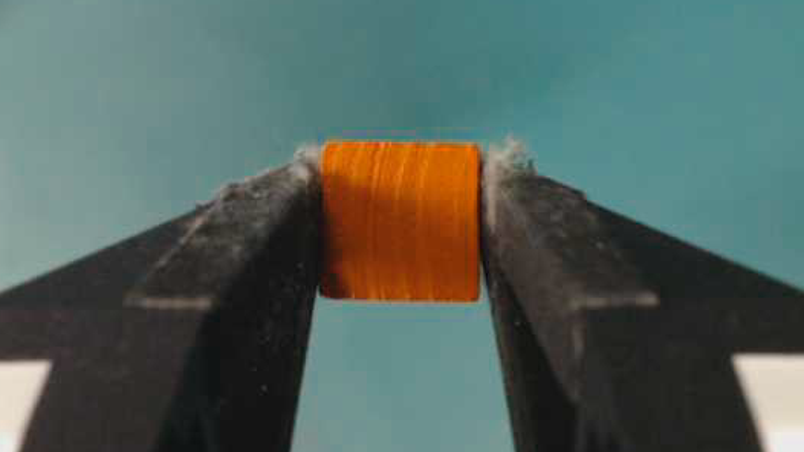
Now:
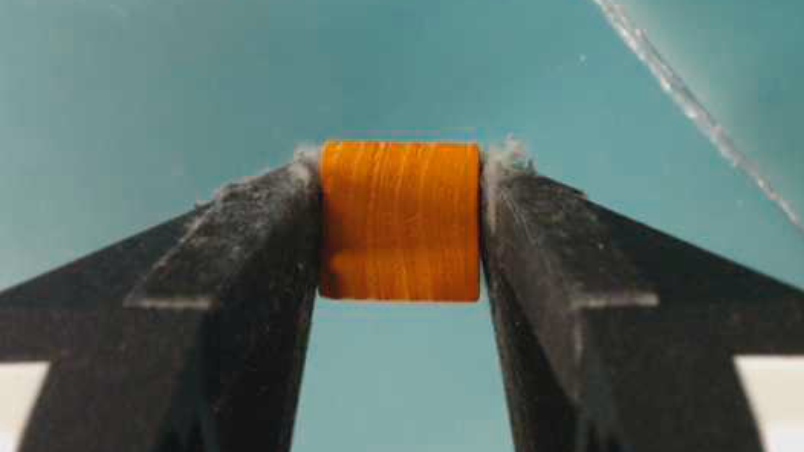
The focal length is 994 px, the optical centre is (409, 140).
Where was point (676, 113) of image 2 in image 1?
out of view
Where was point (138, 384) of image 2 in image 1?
on the gripper
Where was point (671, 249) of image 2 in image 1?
on the gripper
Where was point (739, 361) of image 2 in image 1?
on the gripper
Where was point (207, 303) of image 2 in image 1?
on the gripper
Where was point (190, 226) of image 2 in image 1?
on the gripper
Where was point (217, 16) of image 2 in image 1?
out of view
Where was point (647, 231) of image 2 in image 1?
on the gripper
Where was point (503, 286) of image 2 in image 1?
on the gripper
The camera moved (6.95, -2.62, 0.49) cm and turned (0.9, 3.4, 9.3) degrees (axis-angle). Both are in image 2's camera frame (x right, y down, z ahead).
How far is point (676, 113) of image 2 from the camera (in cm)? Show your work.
In image 1: out of view, so can't triangulate
Estimated depth ≈ 29.7 cm
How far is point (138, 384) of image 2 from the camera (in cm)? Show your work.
In image 1: it moves with the camera, so can't triangulate
Estimated depth ≈ 7.8 cm
